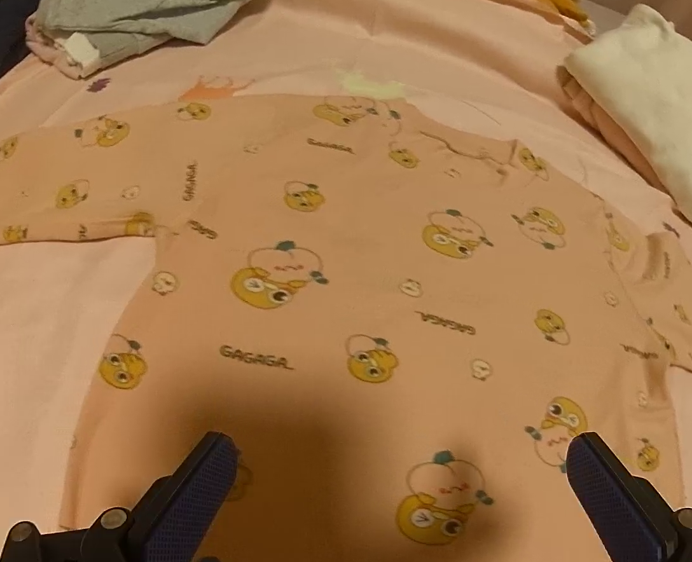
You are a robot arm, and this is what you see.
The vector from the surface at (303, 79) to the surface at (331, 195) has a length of 0.150 meters.
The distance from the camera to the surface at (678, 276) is 0.272 meters.
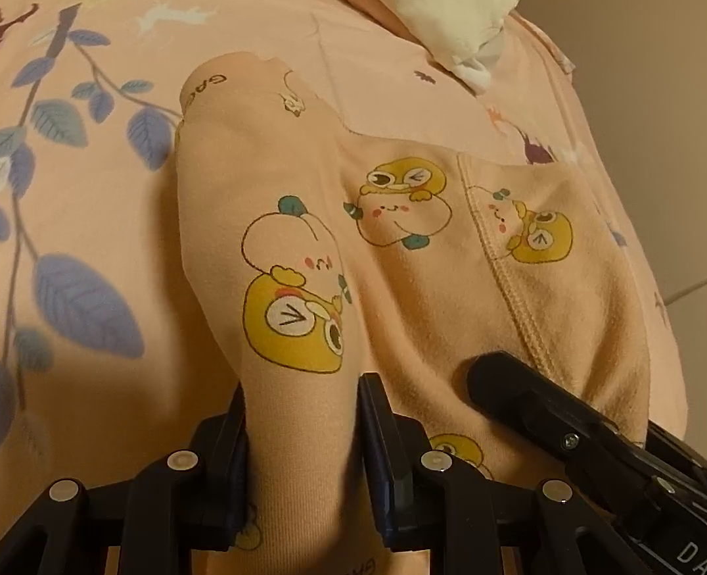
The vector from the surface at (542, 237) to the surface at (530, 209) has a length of 0.015 meters.
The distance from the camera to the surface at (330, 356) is 0.097 meters.
